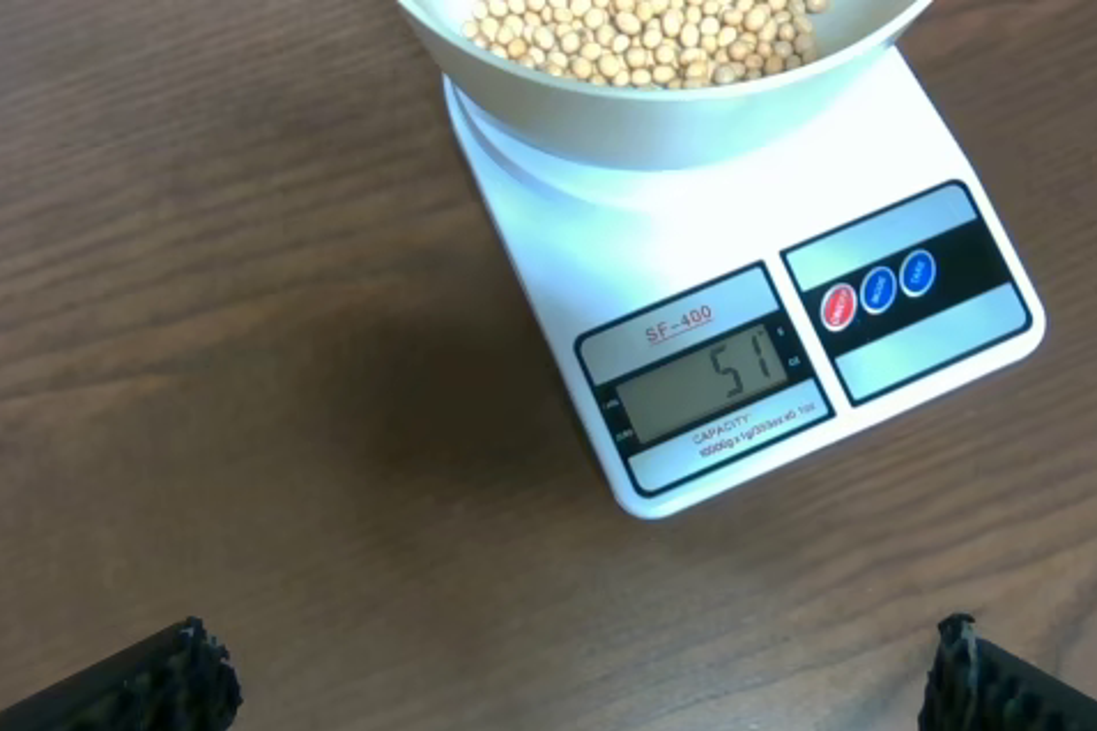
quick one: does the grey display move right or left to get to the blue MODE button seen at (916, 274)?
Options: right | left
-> right
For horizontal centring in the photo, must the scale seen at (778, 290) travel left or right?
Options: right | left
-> left
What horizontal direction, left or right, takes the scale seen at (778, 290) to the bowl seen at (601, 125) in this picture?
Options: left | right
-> left
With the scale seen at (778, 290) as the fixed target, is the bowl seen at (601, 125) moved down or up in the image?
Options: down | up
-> down
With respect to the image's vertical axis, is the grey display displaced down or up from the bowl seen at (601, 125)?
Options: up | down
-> down
